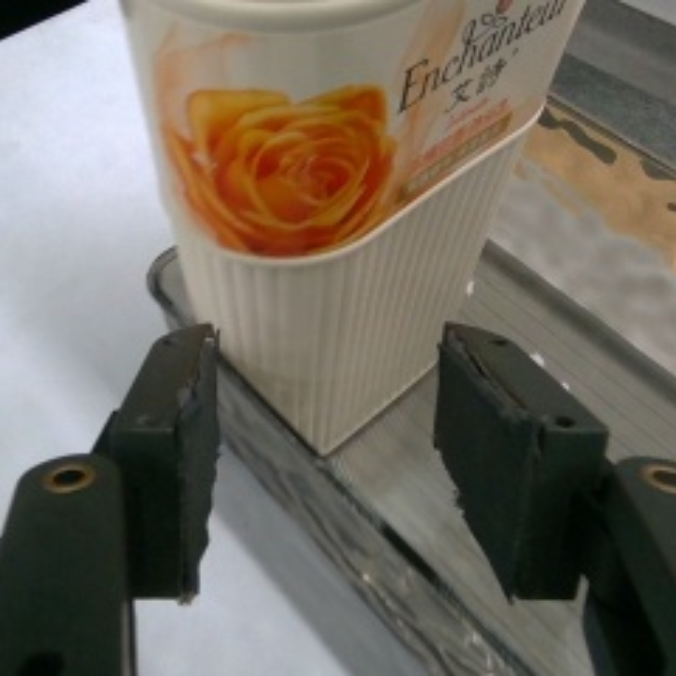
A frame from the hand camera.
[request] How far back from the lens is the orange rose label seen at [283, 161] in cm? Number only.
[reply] 9.9
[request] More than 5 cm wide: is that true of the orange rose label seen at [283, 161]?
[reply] Nope
